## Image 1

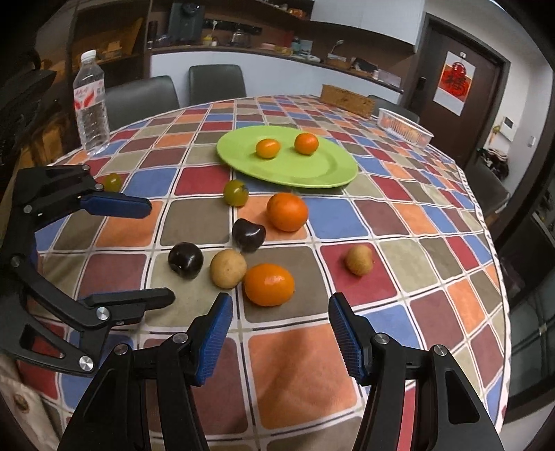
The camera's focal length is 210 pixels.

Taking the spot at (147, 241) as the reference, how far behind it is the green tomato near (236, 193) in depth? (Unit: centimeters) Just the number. 3.6
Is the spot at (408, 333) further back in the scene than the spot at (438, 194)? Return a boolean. false
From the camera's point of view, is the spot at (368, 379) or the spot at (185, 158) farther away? spot at (185, 158)
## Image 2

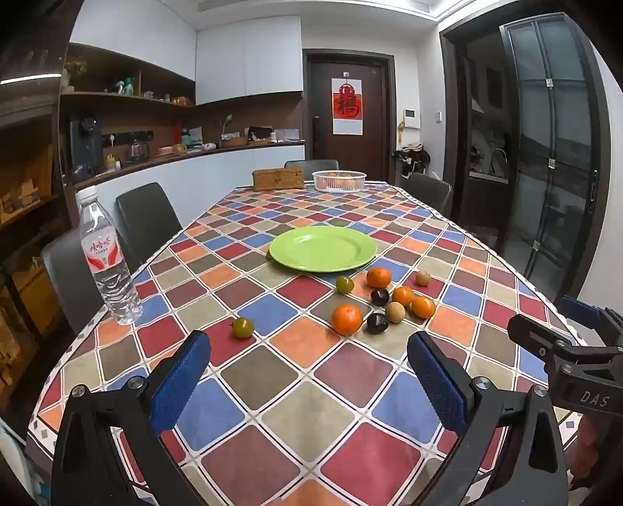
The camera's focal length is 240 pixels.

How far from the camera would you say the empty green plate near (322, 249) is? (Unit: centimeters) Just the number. 51.2
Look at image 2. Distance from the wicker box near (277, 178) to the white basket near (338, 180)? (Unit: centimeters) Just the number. 30.8
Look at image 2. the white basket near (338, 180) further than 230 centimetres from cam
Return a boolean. false
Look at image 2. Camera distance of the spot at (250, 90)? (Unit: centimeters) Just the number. 168.0
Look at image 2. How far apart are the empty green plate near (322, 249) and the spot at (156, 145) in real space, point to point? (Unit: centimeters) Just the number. 205.9
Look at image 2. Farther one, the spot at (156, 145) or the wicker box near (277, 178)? spot at (156, 145)
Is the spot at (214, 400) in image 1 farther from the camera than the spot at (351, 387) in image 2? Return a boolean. false
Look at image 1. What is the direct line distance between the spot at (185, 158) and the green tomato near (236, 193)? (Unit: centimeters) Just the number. 14.7
